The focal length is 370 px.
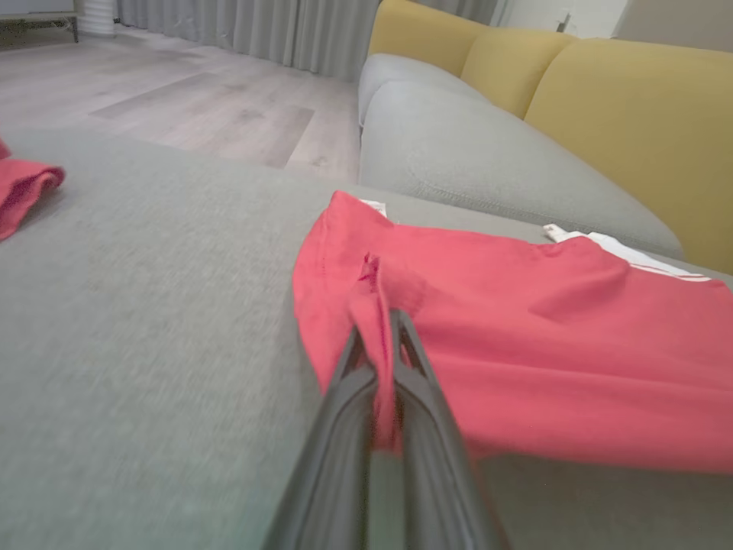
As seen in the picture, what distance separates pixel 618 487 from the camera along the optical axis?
15.0cm

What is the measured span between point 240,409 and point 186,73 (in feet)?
8.362

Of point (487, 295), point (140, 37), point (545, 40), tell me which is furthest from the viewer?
point (140, 37)

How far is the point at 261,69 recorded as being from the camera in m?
2.841

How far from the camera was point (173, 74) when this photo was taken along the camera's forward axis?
2.107 metres

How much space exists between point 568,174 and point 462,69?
6.880ft

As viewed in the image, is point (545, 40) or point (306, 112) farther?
point (306, 112)

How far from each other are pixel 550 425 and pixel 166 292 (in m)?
0.181

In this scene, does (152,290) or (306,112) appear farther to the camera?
(306,112)

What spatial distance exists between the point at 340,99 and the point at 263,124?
1.026 m

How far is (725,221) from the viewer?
0.621 metres

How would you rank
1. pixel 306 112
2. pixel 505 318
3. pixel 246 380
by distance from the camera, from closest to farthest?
pixel 246 380
pixel 505 318
pixel 306 112

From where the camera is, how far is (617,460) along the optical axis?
133mm

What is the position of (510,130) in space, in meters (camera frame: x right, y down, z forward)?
(0.372, -0.373, 0.962)

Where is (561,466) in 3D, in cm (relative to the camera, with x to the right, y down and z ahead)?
(8.4, 8.3, 15.3)

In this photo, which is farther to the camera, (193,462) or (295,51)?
(295,51)

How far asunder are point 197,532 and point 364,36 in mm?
3684

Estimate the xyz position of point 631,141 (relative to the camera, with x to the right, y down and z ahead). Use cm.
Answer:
(64.8, -32.7, 88.8)

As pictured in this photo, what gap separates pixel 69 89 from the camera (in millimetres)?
1527

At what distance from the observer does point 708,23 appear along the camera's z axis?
1.088 meters

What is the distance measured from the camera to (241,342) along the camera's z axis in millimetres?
170

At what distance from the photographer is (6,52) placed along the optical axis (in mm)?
1761

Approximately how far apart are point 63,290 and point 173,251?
54 millimetres
